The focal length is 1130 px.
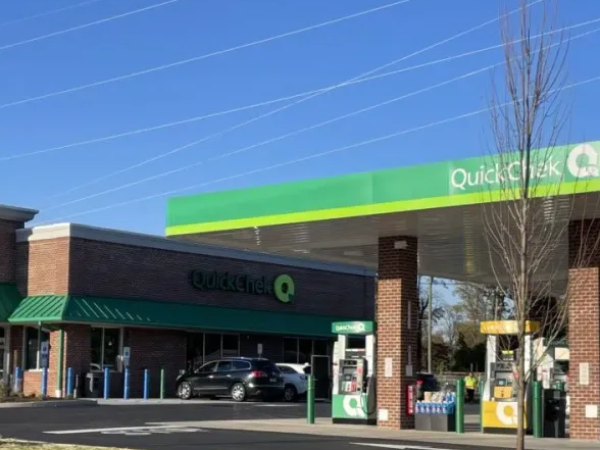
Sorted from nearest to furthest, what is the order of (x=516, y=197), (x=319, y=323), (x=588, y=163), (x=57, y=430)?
(x=516, y=197) < (x=588, y=163) < (x=57, y=430) < (x=319, y=323)

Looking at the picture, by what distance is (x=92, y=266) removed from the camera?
40.8 m

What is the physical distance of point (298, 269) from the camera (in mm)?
49330

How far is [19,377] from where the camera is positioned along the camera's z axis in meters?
40.0

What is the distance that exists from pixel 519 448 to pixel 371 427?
12.8 meters

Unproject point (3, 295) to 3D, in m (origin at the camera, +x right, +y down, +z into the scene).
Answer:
(-10.72, 2.56, 41.25)

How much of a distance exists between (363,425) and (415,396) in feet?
4.69

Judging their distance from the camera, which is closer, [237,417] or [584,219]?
[584,219]

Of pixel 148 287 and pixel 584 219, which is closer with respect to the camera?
pixel 584 219

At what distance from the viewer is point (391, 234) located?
24.7 meters

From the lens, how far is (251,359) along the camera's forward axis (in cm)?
3972

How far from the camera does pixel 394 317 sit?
24.6 meters

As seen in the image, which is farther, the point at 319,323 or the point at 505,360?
the point at 319,323

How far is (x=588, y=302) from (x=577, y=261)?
84 cm

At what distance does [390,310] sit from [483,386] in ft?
8.63

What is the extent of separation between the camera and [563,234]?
79.8 ft

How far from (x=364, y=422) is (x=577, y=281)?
637 centimetres

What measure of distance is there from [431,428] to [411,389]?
96 centimetres

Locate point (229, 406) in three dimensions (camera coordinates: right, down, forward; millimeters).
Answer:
(-2195, 5633, 34897)

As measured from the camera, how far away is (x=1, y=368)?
41720 mm

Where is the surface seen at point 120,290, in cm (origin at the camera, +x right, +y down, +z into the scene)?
(-655, 240, 4157)

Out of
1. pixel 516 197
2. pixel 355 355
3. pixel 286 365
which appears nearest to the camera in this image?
pixel 516 197

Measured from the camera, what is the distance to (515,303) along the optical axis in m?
12.9
